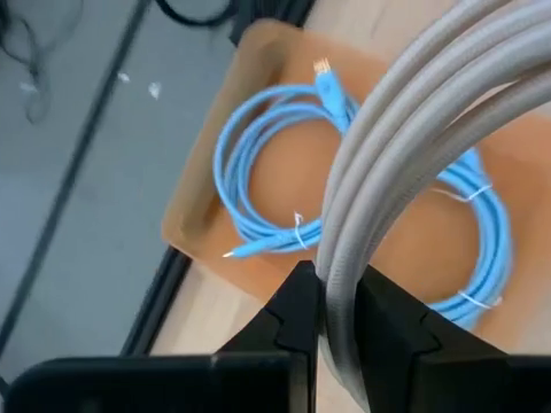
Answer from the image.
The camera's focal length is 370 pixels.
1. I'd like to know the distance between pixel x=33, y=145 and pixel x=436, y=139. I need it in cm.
about 201.5 centimetres
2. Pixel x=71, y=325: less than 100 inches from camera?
yes
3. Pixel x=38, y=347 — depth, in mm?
about 1649 millimetres
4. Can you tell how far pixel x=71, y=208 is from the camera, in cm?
about 162.0 centimetres
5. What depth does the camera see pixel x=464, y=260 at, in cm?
about 26.8 centimetres
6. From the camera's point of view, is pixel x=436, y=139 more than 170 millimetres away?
no
